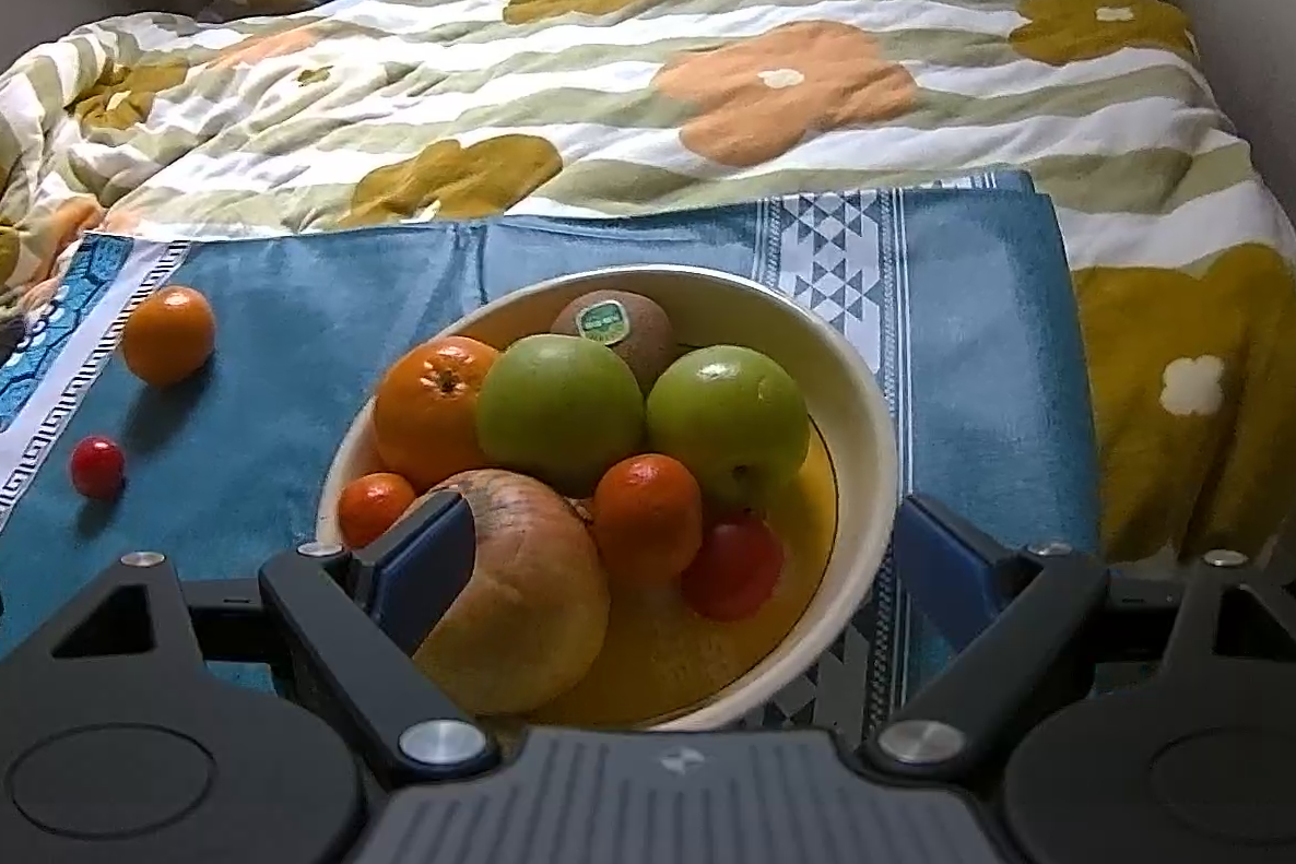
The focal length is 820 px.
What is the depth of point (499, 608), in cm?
20.0
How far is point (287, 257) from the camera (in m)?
0.459
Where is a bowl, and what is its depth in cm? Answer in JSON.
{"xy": [713, 309], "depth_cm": 32.2}
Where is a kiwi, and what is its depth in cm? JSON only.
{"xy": [652, 339], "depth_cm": 30.2}
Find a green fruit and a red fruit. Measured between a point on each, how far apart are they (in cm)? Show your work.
Green fruit: at (561, 407), depth ≈ 24.6 cm
Red fruit: at (737, 566), depth ≈ 24.0 cm
Difference in the image plane ≈ 7.2 cm
Depth difference = 24.6 − 24.0 = 0.6 cm
Distance = √(difference in the image plane² + depth difference²) = √(7.2² + 0.6²) = 7.2 cm
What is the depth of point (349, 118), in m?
1.028
